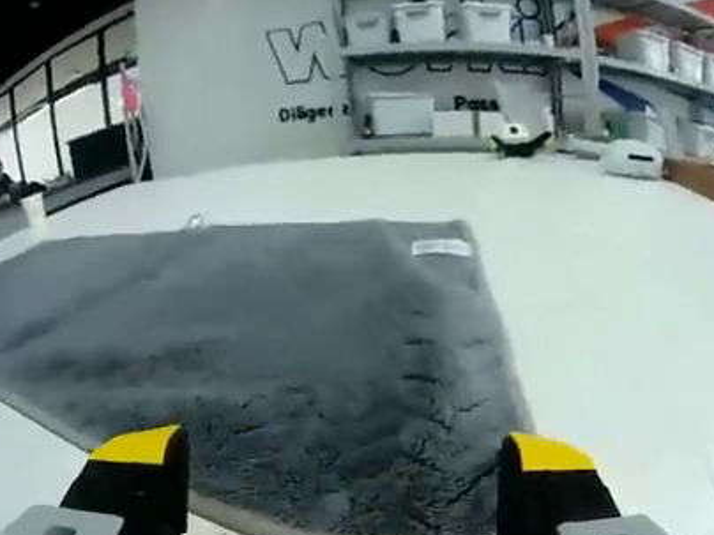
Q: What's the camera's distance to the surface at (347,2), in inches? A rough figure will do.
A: Roughly 85 in
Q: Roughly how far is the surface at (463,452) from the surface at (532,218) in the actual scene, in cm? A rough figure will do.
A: Roughly 35 cm
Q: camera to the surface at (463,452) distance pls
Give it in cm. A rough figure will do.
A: Roughly 12 cm
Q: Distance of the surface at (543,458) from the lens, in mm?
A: Roughly 86 mm
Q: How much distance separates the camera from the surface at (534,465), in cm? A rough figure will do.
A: Roughly 8 cm
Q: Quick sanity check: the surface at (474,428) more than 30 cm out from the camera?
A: No
